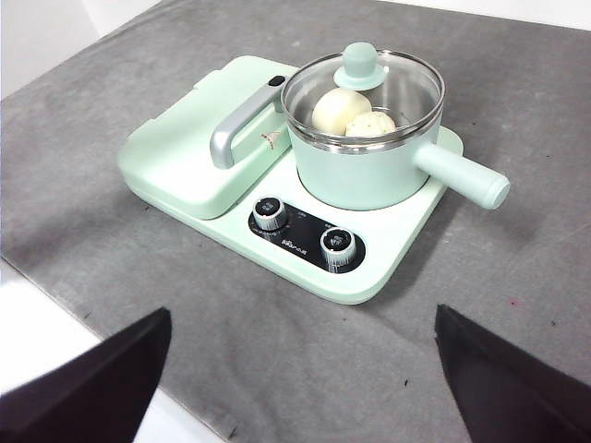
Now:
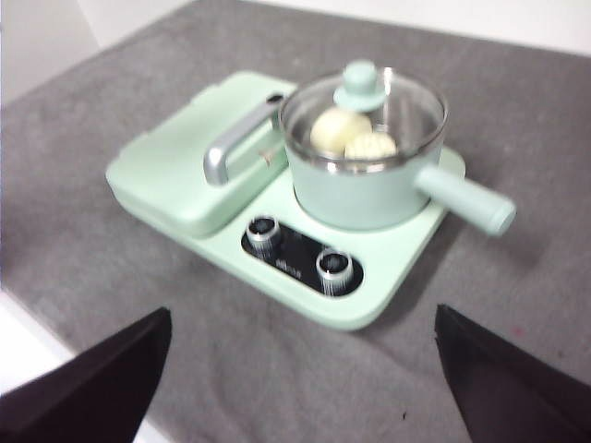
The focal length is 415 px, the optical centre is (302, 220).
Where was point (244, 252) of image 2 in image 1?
[251, 232]
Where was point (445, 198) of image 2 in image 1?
[444, 176]
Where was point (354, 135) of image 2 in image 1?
[354, 115]
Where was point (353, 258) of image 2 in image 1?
[355, 236]
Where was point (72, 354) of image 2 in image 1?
[91, 333]
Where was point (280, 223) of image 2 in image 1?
[285, 204]
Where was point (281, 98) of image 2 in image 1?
[282, 81]
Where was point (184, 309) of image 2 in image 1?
[195, 289]
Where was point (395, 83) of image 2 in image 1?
[393, 63]
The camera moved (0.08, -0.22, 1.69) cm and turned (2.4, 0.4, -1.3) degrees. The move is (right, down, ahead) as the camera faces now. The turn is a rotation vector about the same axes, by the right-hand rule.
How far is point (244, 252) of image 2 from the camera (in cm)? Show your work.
In image 1: (251, 232)
Lens distortion: small
Corrected for the turn = (251, 232) rotated by (-2.4, -0.4, 1.3) degrees = (247, 248)
Shift in y = 248 − 252 = -4 px, too small to triangulate
Estimated depth ≈ 41.5 cm
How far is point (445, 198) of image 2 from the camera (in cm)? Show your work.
In image 1: (444, 176)
Lens distortion: small
Corrected for the turn = (444, 176) rotated by (-2.4, -0.4, 1.3) degrees = (441, 197)
Shift in x = 441 − 445 = -4 px, too small to triangulate
Estimated depth ≈ 36.6 cm
